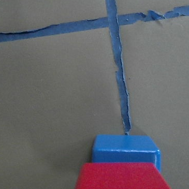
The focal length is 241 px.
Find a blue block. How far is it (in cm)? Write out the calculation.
Position in the image: (125, 149)
Edges: (93, 145), (161, 155)
Apparent span = √((161 − 93)² + (155 − 145)²) = 69 px
True span ≈ 5.1 cm
Distance = focal length × true span / apparent span = 241 × 5.1 / 69 = 17.8 cm
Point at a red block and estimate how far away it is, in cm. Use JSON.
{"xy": [120, 181], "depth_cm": 13.8}
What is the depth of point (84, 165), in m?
0.158
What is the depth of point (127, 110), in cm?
22.4
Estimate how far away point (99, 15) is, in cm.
22.9
